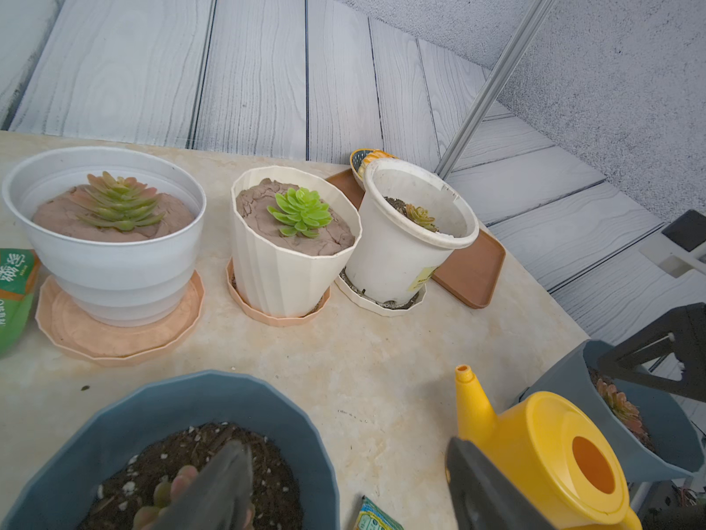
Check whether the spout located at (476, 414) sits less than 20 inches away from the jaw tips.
Yes
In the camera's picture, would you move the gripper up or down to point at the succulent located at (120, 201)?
up
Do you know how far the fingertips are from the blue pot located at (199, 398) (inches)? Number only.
5.1
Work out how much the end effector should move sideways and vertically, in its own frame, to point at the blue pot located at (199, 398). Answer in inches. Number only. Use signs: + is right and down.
(-3.5, 2.3)
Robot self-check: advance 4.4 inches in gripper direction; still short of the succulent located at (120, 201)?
Yes
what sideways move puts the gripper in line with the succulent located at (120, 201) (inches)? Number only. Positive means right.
-7.1
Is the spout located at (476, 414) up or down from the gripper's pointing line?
down
